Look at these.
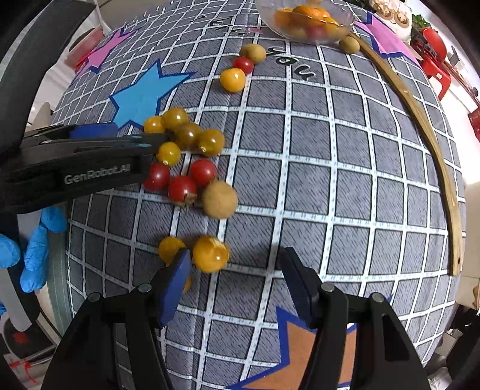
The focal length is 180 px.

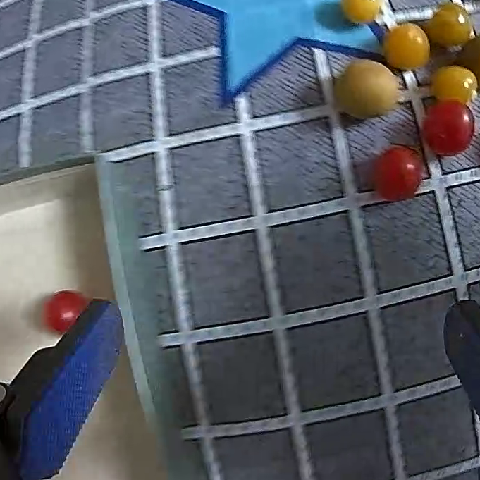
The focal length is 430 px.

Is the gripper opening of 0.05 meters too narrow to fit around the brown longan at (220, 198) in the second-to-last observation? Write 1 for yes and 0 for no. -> 0
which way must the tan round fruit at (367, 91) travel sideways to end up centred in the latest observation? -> Left
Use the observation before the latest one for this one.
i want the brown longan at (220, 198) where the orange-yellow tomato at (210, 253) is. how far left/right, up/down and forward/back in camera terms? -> Left 0.006 meters, down 0.034 meters, back 0.003 meters
